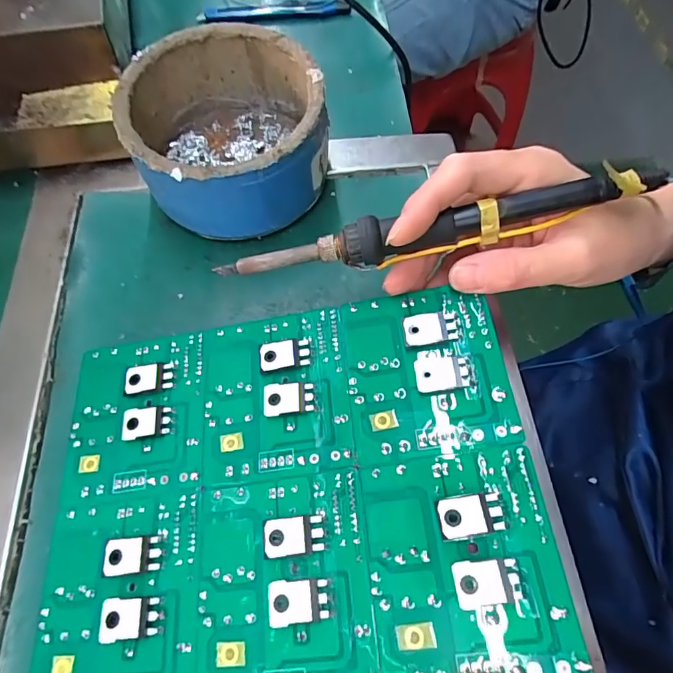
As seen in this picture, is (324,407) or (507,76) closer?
(324,407)

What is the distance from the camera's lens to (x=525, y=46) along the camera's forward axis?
3.045ft

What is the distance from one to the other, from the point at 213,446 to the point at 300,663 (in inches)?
3.77

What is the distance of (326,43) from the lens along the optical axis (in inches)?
15.39

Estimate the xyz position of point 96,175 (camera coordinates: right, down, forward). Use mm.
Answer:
(-169, -113, 327)

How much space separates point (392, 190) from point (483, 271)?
0.450ft

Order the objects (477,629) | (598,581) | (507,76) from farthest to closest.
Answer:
(507,76), (598,581), (477,629)

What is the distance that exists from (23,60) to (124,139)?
121 mm

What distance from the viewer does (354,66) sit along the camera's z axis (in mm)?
376

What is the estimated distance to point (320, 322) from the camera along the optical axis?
0.784 ft

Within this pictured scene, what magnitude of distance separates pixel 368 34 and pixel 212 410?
1.110 feet

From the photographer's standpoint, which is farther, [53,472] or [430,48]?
[430,48]

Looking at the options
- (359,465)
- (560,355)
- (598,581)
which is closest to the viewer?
(359,465)

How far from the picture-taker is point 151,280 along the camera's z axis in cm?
29.8

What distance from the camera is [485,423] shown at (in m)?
0.202

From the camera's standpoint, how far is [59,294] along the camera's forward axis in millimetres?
283

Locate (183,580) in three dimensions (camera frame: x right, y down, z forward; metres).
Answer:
(-0.065, 0.104, 0.198)

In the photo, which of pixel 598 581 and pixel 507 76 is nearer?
pixel 598 581

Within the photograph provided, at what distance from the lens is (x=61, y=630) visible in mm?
198

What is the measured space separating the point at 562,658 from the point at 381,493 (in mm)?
83

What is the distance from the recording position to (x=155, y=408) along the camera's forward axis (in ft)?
0.758

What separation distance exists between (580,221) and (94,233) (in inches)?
11.47

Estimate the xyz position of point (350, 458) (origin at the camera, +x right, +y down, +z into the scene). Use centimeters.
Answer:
(0.6, 5.4, 20.6)
